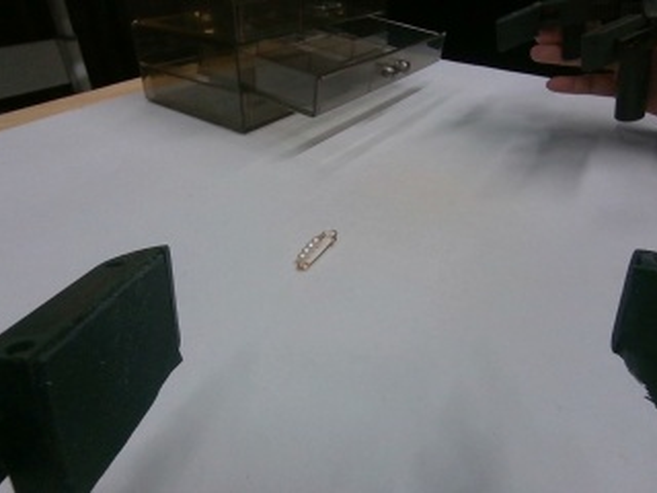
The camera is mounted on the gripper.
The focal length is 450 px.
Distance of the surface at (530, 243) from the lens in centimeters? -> The surface at (530, 243) is at a depth of 26.4 cm.
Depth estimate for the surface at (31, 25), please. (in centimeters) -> In camera coordinates, the surface at (31, 25) has a depth of 150.5 cm.
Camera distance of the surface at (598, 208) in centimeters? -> The distance between the camera and the surface at (598, 208) comes out to 29.9 cm.
